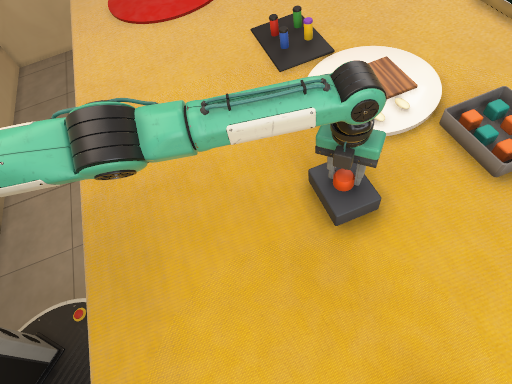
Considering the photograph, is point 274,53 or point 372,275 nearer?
point 372,275

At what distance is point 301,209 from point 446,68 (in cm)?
57.0

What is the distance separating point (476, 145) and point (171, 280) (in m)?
0.688

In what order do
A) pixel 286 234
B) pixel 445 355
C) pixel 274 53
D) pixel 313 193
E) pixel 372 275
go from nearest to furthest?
pixel 445 355 < pixel 372 275 < pixel 286 234 < pixel 313 193 < pixel 274 53

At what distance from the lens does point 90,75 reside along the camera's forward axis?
43.60 inches

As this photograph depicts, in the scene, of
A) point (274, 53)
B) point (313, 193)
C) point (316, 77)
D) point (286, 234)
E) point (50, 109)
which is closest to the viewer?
point (316, 77)

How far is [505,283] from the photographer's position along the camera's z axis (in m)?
0.563

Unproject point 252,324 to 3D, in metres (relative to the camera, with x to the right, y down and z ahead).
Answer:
(-0.006, 0.239, 0.590)

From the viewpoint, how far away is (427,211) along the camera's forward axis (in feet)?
2.152

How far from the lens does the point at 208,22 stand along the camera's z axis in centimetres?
117.7

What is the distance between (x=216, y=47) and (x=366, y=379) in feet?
3.304

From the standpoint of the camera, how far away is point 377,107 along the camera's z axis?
18.16 inches

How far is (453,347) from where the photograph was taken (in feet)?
1.717

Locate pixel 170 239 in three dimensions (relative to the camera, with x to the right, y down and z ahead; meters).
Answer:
(-0.186, 0.103, 0.712)

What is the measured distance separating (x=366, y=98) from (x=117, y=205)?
2.004 feet

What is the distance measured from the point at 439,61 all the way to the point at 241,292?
0.800 meters

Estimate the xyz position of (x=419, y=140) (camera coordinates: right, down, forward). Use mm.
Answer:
(376, -119, 753)

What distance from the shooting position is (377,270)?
0.608 metres

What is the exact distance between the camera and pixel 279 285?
0.620 metres

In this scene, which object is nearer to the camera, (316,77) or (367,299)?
(316,77)

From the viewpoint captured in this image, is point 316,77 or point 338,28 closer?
point 316,77

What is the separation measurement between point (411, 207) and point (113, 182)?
2.290ft

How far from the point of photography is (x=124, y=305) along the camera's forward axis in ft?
2.119
